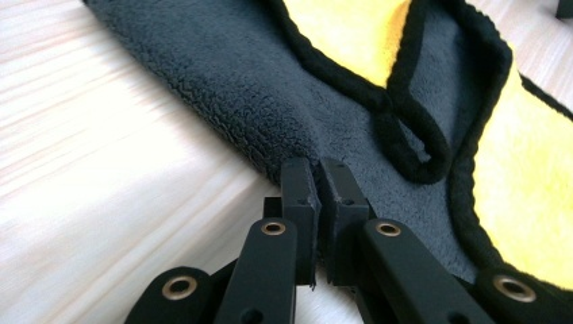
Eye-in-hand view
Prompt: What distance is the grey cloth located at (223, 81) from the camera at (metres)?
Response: 0.111 meters

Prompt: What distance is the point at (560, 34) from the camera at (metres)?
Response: 0.249 meters

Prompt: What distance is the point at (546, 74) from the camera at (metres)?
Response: 0.213 meters

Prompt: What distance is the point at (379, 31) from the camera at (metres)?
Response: 0.177 meters

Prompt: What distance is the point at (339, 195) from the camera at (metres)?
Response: 0.078 meters

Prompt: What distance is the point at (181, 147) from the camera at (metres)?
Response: 0.118 meters

